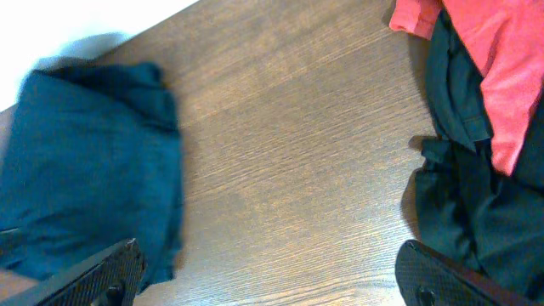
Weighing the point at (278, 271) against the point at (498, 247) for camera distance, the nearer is the point at (498, 247).
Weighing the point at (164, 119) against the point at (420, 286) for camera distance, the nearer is the point at (420, 286).
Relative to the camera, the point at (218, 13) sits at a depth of three hundred sixty-two millimetres.
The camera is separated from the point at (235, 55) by three hundred fifty-eight millimetres.
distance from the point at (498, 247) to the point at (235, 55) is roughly three hundred fifty-seven millimetres
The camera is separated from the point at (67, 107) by three hundred seventy-one millimetres.
